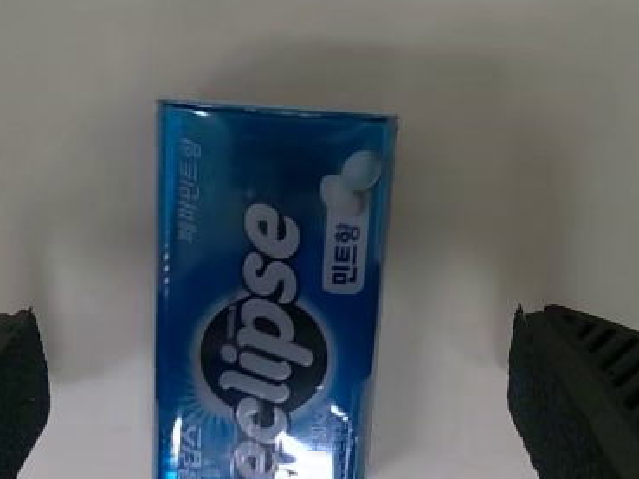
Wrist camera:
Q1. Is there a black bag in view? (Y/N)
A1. N

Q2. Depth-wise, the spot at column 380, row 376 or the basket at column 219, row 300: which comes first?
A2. I can't find the basket in this picture.

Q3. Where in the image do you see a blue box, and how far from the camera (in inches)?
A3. column 274, row 301, 4 inches

